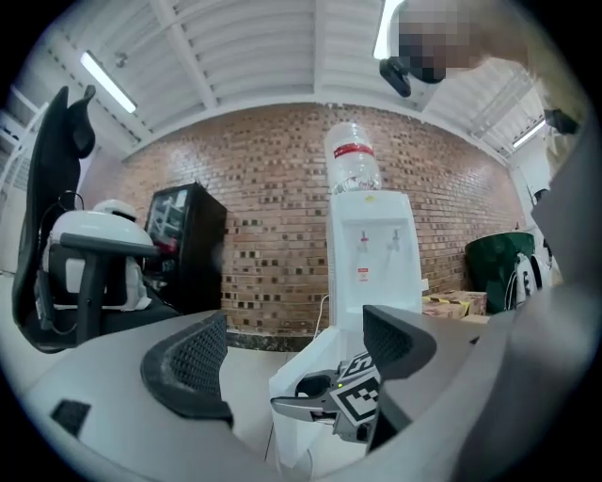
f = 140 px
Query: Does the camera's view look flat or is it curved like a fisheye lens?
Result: Curved, like a fisheye lens.
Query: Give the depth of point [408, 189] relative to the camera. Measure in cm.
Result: The photo places point [408, 189] at a depth of 105.4 cm.
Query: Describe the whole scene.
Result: This is an indoor room with a brick wall and a white ceiling fitted with strip lights. A white water cooler stands near the middle, with a black glass-fronted cabinet and a black office chair to the left and a dark green container and cardboard boxes to the right. Gripper jaws fill the lower part of the view, and a person whose face is blurred is at the upper right.
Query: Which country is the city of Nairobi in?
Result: Kenya
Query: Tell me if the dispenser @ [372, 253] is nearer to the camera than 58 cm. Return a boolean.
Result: True
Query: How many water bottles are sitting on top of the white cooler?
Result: There is one large bottle on top of the cooler.
